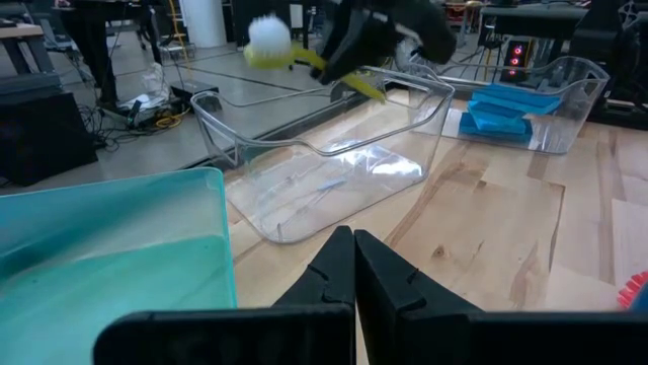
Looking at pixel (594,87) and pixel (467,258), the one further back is pixel (594,87).
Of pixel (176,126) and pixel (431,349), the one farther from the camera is pixel (176,126).
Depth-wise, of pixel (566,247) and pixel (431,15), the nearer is pixel (431,15).
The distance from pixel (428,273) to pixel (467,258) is 4 centimeters.
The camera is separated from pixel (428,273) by 28 centimeters.
